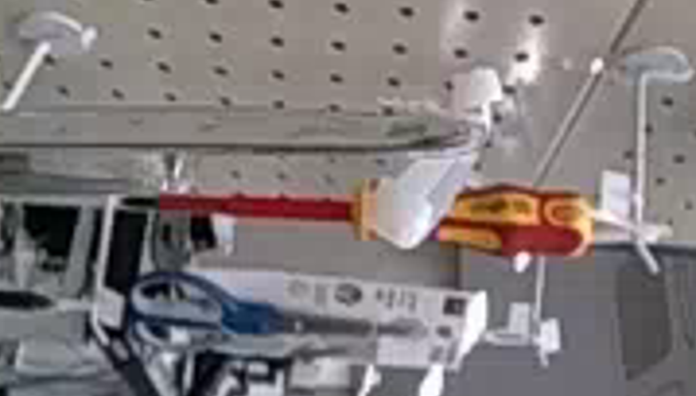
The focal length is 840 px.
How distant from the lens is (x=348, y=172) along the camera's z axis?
0.514 metres

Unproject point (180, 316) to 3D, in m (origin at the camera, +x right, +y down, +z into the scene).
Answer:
(-0.100, 0.071, 0.507)

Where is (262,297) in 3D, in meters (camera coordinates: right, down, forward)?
(-0.051, 0.058, 0.501)

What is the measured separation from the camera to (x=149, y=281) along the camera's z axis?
1.623ft

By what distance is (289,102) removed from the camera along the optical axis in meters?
0.440

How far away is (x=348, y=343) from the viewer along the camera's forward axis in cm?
53.2

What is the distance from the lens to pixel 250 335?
1.699 ft

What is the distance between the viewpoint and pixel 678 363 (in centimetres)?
298.5

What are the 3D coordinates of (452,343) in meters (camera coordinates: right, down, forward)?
(0.064, 0.089, 0.527)

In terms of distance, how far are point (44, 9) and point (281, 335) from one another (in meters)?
0.243

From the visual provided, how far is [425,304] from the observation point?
502 millimetres

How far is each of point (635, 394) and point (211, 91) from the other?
289.6 centimetres

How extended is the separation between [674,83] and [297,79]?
0.609ft

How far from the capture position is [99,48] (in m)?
0.405

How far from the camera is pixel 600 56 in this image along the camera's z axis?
39.5cm
